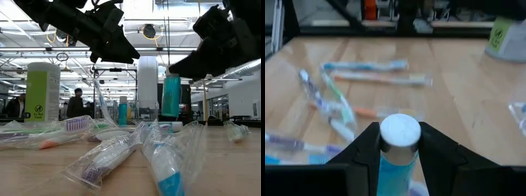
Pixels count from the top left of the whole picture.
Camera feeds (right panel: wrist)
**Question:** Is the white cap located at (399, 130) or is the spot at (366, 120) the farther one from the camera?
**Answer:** The spot at (366, 120)

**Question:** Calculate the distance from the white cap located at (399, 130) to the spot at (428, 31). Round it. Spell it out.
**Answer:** Fifty-two centimetres

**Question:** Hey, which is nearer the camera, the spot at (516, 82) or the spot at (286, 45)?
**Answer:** The spot at (516, 82)

